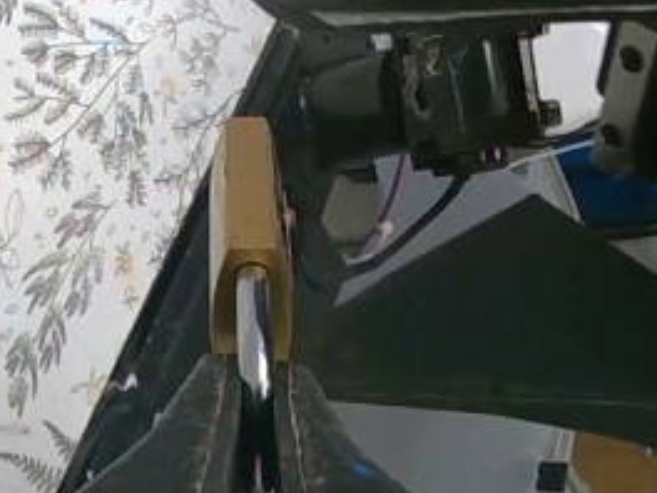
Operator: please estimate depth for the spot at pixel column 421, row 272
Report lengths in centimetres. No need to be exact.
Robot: The camera is 21 cm from the spot at pixel column 421, row 272.
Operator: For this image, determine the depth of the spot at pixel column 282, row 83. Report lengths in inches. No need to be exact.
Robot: Close to 22 in.
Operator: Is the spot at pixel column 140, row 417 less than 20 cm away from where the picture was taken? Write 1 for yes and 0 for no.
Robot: 0
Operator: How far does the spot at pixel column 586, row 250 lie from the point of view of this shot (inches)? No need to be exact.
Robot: Maybe 8 in.
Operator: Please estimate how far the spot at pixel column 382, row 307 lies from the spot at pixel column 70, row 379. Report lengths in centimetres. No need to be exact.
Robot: Looks like 24 cm.
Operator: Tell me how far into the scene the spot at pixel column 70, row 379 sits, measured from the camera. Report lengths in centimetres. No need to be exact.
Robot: 41 cm from the camera.
